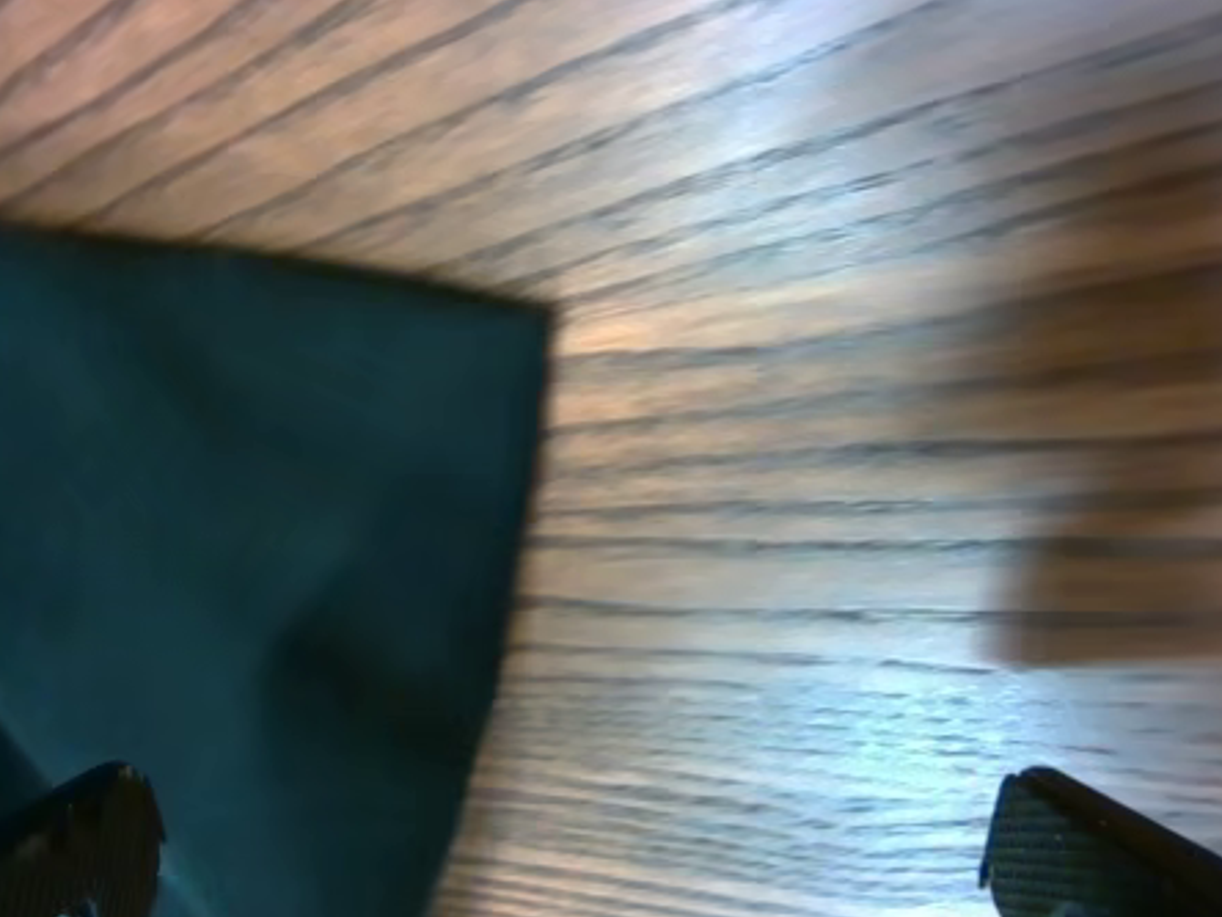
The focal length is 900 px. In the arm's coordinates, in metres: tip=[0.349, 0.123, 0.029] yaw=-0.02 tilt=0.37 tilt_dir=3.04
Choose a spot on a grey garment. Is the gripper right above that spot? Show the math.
Grey garment: at (161, 458)
Going straight down, the gripper lands at: (668, 633)
Offset right in the picture ≈ -0.089 m
Offset up in the picture ≈ 0.015 m
Picture right, in the arm's axes = (cos(yaw), sin(yaw)) = (cos(-0.02), sin(-0.02)) = (1.000, -0.020)
Picture up, in the arm's axes = (-sin(yaw), cos(yaw)) = (0.020, 1.000)
Move = offset right × picture right + offset up × picture up = -0.089 × (1.000, -0.020) + 0.015 × (0.020, 1.000) = (-0.089, 0.017) m
Target = tip + move = (0.349, 0.123) + (-0.089, 0.017) = (0.260, 0.140) m
Length of the move = √((-0.089)² + 0.017²) = 0.091 m
Lined up (within 0.02 m)? 0.091 ≥ 0.02, so no
